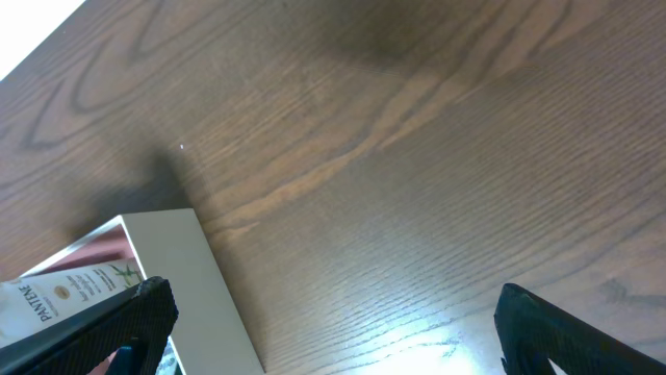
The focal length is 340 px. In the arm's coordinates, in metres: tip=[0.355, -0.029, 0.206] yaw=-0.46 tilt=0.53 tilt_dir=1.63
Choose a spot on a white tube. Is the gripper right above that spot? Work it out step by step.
White tube: pixel (62, 292)
Spot straight below the gripper: (398, 231)
Error right in the picture ~ -0.230 m
Error up in the picture ~ -0.040 m
Picture right, in the arm's axes = (cos(yaw), sin(yaw)) = (cos(-0.46), sin(-0.46)) = (0.896, -0.444)
Picture up, in the arm's axes = (-sin(yaw), cos(yaw)) = (0.444, 0.896)
Move = error right * picture right + error up * picture up = -0.230 * (0.896, -0.444) + (-0.040) * (0.444, 0.896) = (-0.224, 0.066) m
New position = tip + move = (0.355, -0.029) + (-0.224, 0.066) = (0.131, 0.037) m
Length of the move = sqrt((-0.224)**2 + 0.066**2) = 0.234 m
Lined up (within 0.02 m)? 0.234 >= 0.02, so no
